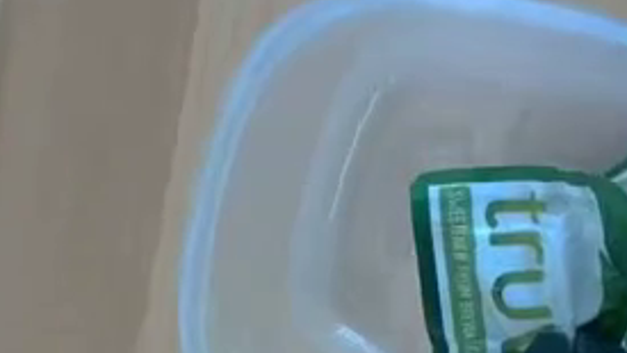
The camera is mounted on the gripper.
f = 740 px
> Say the depth of pixel (194, 37). Answer in centimeters. Format: JSON
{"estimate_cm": 18.5}
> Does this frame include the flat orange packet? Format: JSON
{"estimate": false}
> What is the depth value of pixel (23, 169), in centimeters? Format: JSON
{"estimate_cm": 20.4}
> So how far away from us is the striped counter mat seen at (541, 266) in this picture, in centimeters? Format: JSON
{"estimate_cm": null}
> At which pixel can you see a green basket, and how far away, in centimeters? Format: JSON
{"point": null, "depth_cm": null}
> Verify: the Truvia packet seen at (505, 283) has smaller depth from the camera than pixel (80, 258). Format: JSON
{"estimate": true}
